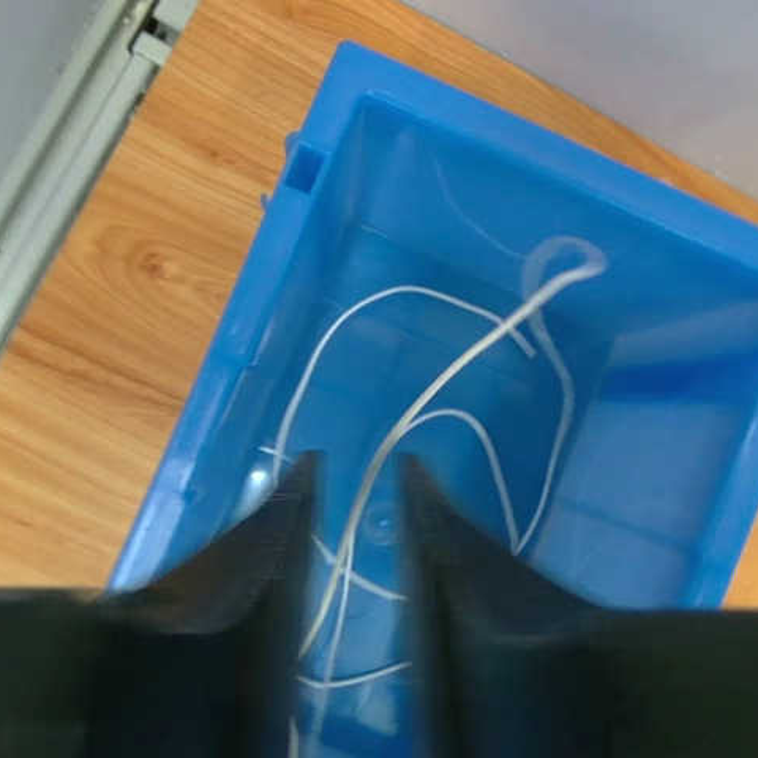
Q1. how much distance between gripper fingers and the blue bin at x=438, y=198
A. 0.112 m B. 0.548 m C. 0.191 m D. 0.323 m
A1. A

